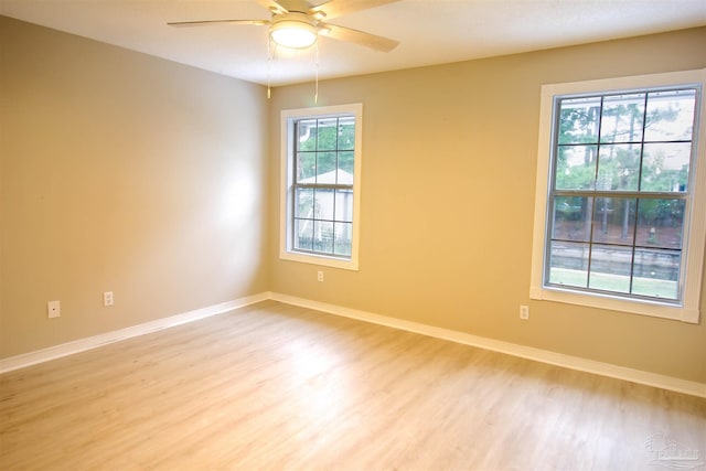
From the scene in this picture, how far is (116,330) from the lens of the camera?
3793 millimetres

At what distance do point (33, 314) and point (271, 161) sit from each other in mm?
2731

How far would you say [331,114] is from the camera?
15.2 ft

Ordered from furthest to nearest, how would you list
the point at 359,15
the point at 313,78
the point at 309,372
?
the point at 313,78, the point at 309,372, the point at 359,15

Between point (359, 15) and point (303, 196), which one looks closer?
point (359, 15)

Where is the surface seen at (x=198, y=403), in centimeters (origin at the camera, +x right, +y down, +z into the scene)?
(-96, 104, 278)

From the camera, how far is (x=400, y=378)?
320 centimetres

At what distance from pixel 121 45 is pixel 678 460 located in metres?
4.62

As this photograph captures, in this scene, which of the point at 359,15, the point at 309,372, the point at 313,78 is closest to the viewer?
the point at 359,15

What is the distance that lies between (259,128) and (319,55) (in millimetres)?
1499

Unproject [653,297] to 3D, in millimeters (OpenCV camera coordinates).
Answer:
(2143, 440, 3195)

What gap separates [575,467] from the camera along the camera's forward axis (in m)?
2.23

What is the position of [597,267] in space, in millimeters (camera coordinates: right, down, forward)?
(1862, 244, 3416)

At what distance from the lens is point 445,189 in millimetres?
3967

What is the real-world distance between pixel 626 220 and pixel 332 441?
258cm

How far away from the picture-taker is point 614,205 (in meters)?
3.31

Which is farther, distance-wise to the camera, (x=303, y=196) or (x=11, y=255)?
(x=303, y=196)

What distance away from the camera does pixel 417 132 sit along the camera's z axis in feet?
13.4

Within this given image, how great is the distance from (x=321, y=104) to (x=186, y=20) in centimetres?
190

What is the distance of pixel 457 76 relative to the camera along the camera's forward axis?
3830 mm

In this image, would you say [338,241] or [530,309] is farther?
[338,241]

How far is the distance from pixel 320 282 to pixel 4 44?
3.25 metres

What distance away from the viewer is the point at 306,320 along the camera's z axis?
4.46 meters
